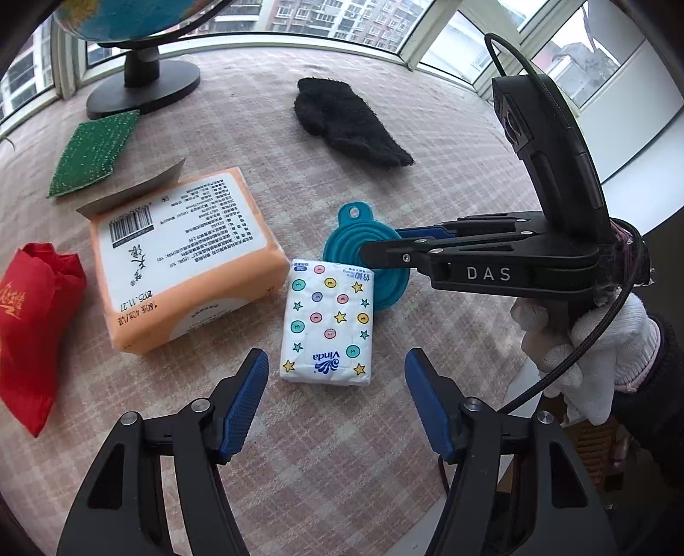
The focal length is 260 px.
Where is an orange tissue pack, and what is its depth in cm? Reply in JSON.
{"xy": [180, 257], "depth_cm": 12.0}
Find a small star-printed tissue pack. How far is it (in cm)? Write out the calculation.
Position in the image: (327, 327)
Edge pixels: (324, 383), (334, 263)
Size in pixels = sqrt((334 - 324)^2 + (383 - 263)^2) = 120 px
True size: about 7.3 cm
Distance = focal length * true size / size in pixels = 260 * 7.3 / 120 = 15.8 cm
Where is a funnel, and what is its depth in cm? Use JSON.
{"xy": [355, 240], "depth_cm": 18.0}
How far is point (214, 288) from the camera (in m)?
0.124
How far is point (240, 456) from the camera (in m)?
0.129
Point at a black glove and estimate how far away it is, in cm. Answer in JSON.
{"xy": [351, 124], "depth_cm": 27.9}
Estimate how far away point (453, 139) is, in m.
0.432
